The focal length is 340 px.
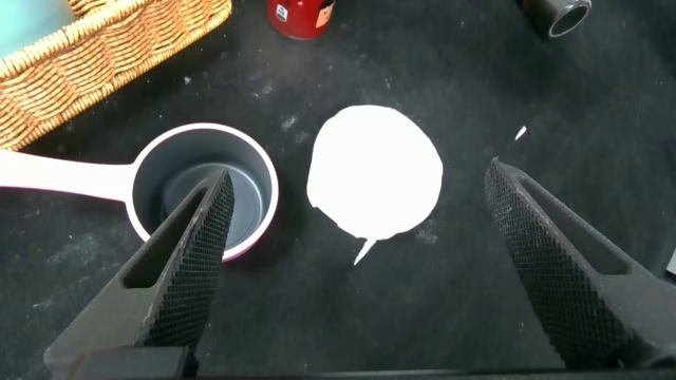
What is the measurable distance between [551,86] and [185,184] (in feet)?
1.282

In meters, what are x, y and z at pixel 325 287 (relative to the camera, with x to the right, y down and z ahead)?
(-0.004, 0.073, 0.254)

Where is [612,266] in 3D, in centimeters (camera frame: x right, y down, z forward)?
(6.6, 1.8, 8.0)

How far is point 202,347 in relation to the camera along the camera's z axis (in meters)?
0.222

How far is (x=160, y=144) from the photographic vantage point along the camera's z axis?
0.681 feet

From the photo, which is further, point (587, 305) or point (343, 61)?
point (343, 61)

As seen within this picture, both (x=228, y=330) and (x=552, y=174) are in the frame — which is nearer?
(x=228, y=330)

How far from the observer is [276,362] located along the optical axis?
230 mm

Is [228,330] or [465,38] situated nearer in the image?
[228,330]

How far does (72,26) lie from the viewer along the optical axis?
0.653 feet

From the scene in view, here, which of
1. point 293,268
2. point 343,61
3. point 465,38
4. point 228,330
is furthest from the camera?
point 465,38

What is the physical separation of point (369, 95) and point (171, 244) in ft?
0.870

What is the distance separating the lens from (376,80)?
12.73 inches

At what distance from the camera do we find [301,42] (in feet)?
1.037

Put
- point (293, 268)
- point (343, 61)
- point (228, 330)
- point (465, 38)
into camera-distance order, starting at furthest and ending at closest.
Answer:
point (465, 38)
point (343, 61)
point (293, 268)
point (228, 330)

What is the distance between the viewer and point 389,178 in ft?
0.846

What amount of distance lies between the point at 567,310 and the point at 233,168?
0.751 ft

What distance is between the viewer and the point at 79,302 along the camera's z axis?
218 mm

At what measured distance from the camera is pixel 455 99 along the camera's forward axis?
33.9 cm

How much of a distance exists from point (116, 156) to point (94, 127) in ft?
0.095

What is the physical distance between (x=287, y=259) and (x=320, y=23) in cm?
21.1

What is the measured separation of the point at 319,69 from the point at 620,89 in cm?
36.4

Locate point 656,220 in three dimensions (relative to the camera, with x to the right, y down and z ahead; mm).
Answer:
(341, 33, 354)
